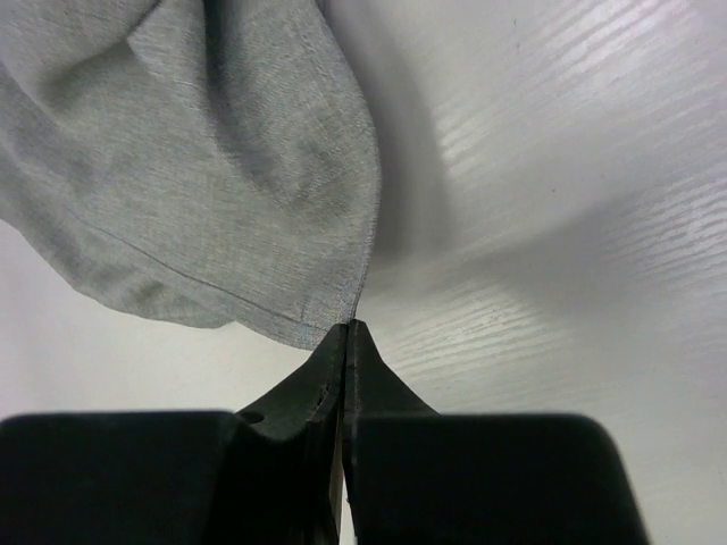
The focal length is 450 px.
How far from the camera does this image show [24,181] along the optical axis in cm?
25.7

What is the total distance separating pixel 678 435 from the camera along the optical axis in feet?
0.534

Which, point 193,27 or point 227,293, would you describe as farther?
point 227,293

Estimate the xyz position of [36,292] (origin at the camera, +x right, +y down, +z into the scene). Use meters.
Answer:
(-0.236, 0.012, 0.318)

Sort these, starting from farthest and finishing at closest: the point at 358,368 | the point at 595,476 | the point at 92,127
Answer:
the point at 92,127 → the point at 358,368 → the point at 595,476

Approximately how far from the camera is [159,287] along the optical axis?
23.5cm

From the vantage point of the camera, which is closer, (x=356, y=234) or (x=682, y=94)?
(x=682, y=94)

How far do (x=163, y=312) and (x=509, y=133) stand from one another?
0.197 m

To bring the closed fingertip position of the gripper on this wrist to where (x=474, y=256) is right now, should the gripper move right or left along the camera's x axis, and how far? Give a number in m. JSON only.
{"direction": "right", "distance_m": 0.047}

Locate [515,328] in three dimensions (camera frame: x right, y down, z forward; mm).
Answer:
(59, 21, 177)

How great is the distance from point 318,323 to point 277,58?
10.5 centimetres

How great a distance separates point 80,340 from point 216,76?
0.231 m

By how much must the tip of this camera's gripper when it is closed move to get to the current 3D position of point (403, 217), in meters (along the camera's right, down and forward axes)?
(0.021, -0.043, 0.033)

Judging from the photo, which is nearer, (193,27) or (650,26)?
(650,26)

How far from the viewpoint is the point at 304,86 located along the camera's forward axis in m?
0.165

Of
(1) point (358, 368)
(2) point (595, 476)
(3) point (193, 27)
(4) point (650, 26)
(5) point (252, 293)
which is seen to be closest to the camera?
(2) point (595, 476)

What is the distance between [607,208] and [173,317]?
8.40 inches

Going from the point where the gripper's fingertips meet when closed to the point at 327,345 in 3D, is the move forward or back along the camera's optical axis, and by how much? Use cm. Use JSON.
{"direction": "back", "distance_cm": 2.8}

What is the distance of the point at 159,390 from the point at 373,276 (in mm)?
182

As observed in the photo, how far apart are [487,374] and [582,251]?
63 mm

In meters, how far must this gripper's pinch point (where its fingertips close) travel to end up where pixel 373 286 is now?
0.052

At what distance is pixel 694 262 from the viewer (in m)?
0.144

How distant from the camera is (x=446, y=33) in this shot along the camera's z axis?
0.506 feet

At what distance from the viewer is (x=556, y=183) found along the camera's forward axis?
15.4 centimetres

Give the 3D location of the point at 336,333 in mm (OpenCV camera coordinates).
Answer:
(-8, 17, 132)

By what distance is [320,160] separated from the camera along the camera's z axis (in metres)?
0.170

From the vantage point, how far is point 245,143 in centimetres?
18.1
